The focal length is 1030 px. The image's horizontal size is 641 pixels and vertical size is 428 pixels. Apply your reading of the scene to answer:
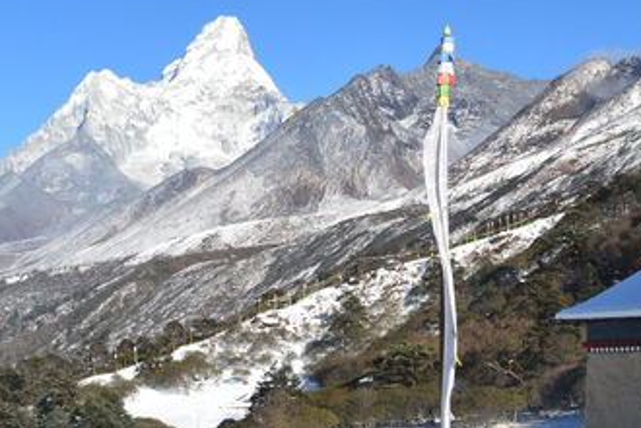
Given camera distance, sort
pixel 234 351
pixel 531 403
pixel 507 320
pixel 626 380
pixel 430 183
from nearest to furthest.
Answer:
1. pixel 430 183
2. pixel 626 380
3. pixel 531 403
4. pixel 507 320
5. pixel 234 351

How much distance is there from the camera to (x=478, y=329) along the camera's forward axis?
42.3m

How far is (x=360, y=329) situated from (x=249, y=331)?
20.6 ft

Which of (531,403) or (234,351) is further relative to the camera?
(234,351)

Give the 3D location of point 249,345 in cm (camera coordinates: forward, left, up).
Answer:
(5526, 370, -697)

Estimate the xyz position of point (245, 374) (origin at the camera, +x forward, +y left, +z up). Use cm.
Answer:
(5223, 370, -805)

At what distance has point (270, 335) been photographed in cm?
5609

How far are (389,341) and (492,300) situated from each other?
5.57 meters

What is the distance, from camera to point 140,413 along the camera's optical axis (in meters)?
48.3

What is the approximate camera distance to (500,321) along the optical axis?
142ft

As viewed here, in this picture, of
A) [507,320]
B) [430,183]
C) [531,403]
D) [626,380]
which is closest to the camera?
[430,183]

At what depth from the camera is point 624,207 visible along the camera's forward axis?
57458mm

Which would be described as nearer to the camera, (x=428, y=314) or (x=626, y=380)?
(x=626, y=380)

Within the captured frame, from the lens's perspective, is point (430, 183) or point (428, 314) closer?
point (430, 183)

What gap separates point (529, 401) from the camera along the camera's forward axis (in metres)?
36.1

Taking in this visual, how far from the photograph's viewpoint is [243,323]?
5900cm

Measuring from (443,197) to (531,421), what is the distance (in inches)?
757

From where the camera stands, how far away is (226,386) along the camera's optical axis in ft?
169

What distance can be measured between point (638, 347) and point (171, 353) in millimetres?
38738

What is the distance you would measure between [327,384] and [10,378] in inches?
695

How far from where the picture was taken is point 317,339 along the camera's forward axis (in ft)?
185

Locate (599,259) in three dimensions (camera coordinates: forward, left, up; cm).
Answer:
(4794, -1321, -216)

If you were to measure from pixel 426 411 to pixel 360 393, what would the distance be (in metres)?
2.55
